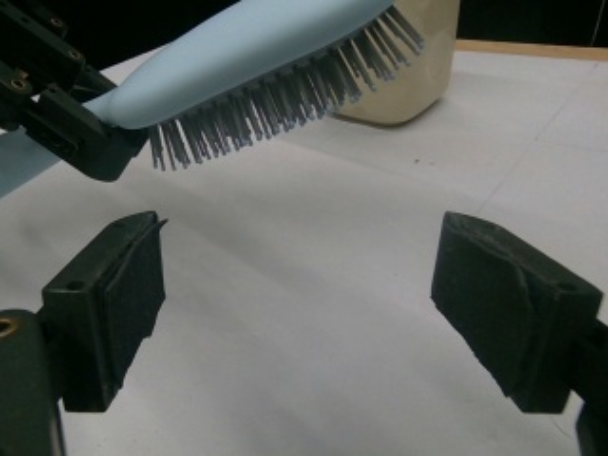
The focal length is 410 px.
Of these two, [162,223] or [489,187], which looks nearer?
[162,223]

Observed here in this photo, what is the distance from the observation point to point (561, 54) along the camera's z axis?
0.430 meters

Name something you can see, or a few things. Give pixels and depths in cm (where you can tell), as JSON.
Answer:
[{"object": "cup", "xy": [413, 69]}, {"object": "hairbrush", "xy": [263, 57], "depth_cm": 12.7}]

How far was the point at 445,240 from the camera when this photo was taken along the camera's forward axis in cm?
9.7

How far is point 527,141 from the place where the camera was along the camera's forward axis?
0.273m

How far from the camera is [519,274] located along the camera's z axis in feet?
0.254

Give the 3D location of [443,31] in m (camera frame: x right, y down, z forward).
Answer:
(0.092, -0.130, 0.282)

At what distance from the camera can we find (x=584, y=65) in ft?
1.178

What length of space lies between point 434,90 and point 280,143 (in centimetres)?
11.7

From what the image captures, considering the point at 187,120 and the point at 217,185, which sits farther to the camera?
the point at 217,185

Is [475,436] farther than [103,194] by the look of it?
No

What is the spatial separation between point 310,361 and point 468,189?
0.139 meters

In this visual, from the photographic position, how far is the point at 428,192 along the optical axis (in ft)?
0.789

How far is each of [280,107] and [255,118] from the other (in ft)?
0.034

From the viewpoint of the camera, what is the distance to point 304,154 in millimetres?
289

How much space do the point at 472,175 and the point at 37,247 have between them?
261mm

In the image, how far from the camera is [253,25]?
0.409ft

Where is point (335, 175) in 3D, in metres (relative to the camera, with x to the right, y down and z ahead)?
(0.019, -0.033, 0.263)
